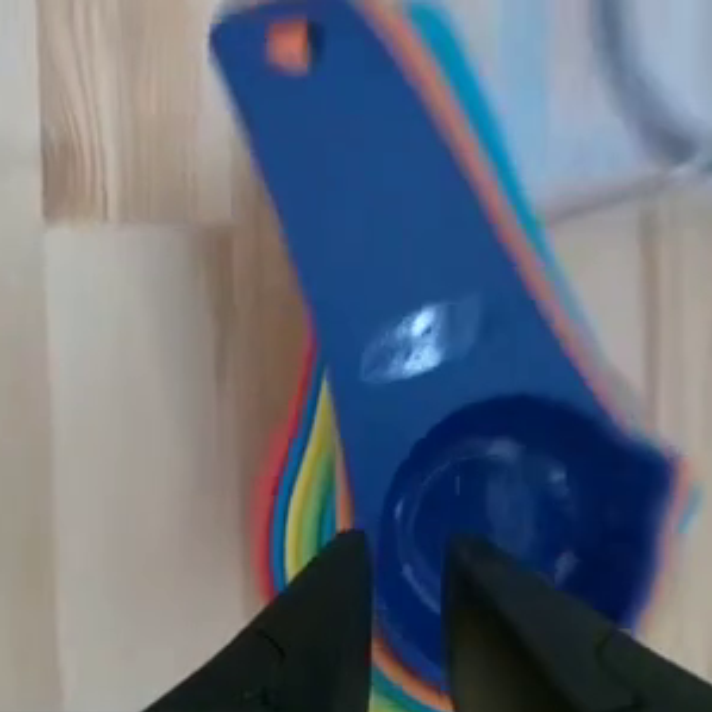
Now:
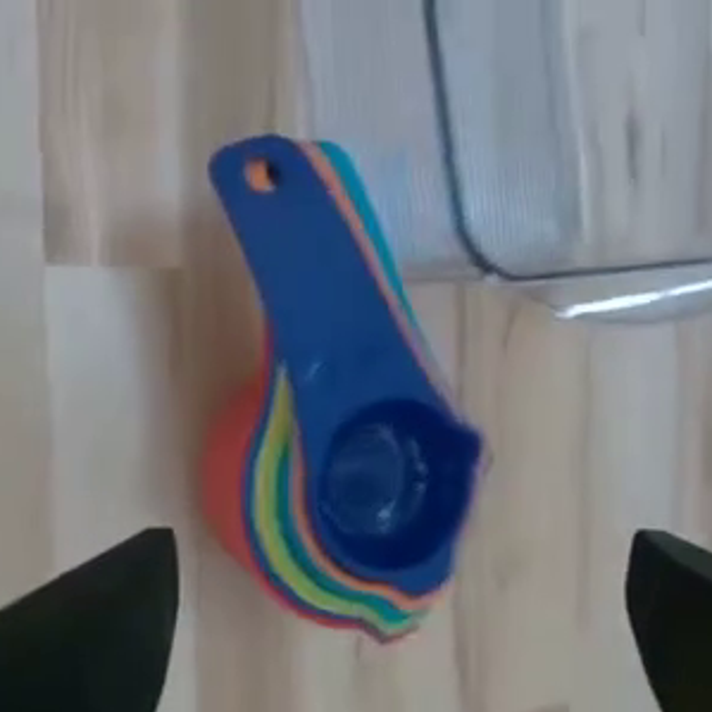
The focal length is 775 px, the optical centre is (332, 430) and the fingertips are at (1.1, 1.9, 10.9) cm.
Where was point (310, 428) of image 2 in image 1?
[365, 442]
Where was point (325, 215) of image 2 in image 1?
[397, 100]
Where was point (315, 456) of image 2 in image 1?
[373, 486]
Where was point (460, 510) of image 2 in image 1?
[642, 581]
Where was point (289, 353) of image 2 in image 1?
[331, 324]
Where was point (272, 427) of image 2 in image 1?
[313, 443]
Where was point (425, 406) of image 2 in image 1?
[570, 409]
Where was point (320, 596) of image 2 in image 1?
out of view
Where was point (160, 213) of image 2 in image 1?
[202, 145]
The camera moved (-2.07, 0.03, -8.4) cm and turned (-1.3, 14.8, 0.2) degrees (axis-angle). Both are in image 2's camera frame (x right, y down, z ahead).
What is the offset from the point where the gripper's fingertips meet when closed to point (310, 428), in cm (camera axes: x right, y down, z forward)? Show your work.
Same point in image 1: (365, 442)
Lens distortion: small
Corrected for the turn = (365, 442) rotated by (1.3, -14.8, -0.2) degrees = (162, 425)
Shift in x = 162 − 310 = -148 px
Pixels from centre = 162 − 332 = -170 px
Depth = (focal length × move right − pixels from centre × move ahead) ÷ shift = (775 × (-2.07) − (-170) × (-8.4)) ÷ (-148) = (-1604.25 − 1428) ÷ (-148) = -3032.25 ÷ (-148) = 20.5 cm
Right of the camera = (x − centre x) × depth ÷ focal length = (310 − 332) × 20.5 ÷ 775 = -0.6 cm
Down from the camera = (y − centre y) × depth ÷ focal length = (428 − 430) × 20.5 ÷ 775 = -0.1 cm
Offset = (right, down, depth) − fingertips = (-0.6, -0.1, 20.5) − (1.1, 1.9, 10.9) = (-1.7, -2.0, 9.6) cm
Between the fingers? no
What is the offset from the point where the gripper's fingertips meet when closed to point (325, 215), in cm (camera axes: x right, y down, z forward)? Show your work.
Same point in image 1: (397, 100)
Lens distortion: small
Corrected for the turn = (397, 100) rotated by (1.3, -14.8, -0.2) degrees = (194, 75)
Shift in y = 75 − 215 = -140 px
Pixels from centre = 75 − 430 = -355 px
Depth = (focal length × move down − pixels from centre × move ahead) ÷ shift = (775 × 0.03 − (-355) × (-8.4)) ÷ (-140) = (23.25 − 2982) ÷ (-140) = -2958.75 ÷ (-140) = 21.1 cm
Right of the camera = (x − centre x) × depth ÷ focal length = (325 − 332) × 21.1 ÷ 775 = -0.2 cm
Down from the camera = (y − centre y) × depth ÷ focal length = (215 − 430) × 21.1 ÷ 775 = -5.9 cm
Offset = (right, down, depth) − fingertips = (-0.2, -5.9, 21.1) − (1.1, 1.9, 10.9) = (-1.3, -7.8, 10.2) cm
Between the fingers? no
